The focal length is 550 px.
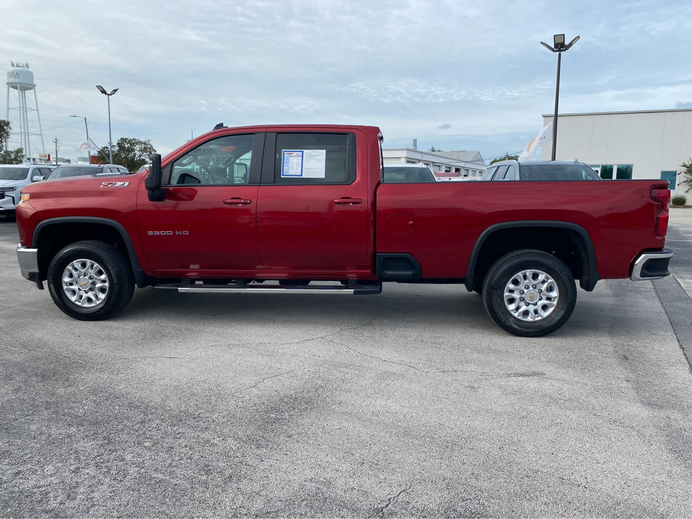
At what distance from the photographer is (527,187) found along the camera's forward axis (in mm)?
5039

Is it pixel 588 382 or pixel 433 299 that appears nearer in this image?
pixel 588 382

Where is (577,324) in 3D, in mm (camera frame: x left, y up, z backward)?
(-2445, -687, -5797)

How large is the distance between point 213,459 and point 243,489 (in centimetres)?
35

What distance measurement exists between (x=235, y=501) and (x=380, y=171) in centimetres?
359

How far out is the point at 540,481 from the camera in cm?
274

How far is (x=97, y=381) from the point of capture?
4035 mm

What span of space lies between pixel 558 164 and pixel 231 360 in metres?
8.60

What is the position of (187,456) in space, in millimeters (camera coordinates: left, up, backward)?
(858, -1066, -2973)

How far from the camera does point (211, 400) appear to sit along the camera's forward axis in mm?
3709

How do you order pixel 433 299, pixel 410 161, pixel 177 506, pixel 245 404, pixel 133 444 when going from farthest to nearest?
pixel 410 161, pixel 433 299, pixel 245 404, pixel 133 444, pixel 177 506

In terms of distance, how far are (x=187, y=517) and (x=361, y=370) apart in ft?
6.75

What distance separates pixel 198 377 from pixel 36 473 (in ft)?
4.75

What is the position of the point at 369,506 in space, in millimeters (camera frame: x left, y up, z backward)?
(-109, -1141, -2535)

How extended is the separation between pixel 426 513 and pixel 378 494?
25cm

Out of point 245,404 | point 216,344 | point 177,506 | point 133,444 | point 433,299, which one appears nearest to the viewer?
point 177,506

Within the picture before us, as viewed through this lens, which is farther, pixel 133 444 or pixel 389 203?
pixel 389 203

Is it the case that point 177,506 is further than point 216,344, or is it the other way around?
point 216,344

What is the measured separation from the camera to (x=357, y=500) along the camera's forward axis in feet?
8.47

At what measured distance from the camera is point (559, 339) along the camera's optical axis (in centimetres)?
526

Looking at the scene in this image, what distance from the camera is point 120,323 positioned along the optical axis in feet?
18.5

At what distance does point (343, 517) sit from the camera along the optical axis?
246 cm

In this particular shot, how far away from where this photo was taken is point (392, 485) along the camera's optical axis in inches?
107
